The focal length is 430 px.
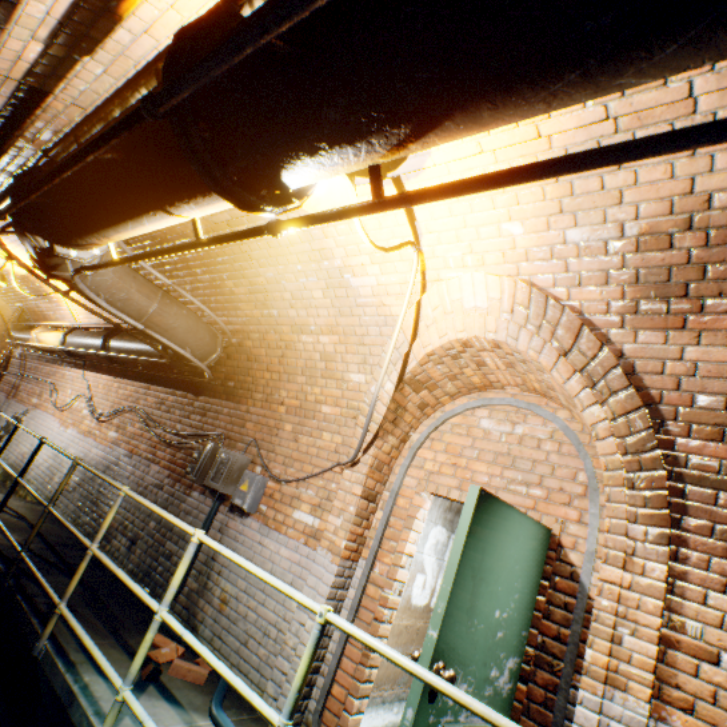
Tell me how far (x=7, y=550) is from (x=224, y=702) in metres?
3.35

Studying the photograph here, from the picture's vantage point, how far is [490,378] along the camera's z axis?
12.1 ft

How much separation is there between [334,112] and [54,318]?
11600mm

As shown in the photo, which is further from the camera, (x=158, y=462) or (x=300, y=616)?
(x=158, y=462)

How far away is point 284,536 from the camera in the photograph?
4.29m

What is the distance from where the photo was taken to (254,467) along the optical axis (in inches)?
197

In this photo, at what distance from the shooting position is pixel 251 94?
1202mm

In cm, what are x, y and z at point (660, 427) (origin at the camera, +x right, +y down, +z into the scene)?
(184, 40, 255)

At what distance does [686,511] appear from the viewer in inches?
95.9

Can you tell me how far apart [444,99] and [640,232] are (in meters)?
1.95

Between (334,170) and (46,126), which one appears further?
(46,126)

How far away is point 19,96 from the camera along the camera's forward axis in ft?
10.9

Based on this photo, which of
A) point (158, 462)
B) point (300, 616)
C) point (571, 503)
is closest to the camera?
point (571, 503)

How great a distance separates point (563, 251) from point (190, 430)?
5354 mm

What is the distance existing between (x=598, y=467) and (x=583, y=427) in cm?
33

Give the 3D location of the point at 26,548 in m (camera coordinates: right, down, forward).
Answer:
(-3.31, 1.83, 4.27)

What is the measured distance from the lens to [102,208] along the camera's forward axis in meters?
2.10

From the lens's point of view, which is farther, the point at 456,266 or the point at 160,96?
the point at 456,266

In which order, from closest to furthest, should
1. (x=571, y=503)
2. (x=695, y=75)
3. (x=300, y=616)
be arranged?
(x=695, y=75) → (x=571, y=503) → (x=300, y=616)

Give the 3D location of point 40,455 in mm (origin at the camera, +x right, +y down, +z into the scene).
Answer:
(-6642, 1916, 9011)

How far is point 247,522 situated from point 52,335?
6569 mm

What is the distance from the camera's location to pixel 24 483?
505cm

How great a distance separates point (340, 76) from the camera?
1.02m
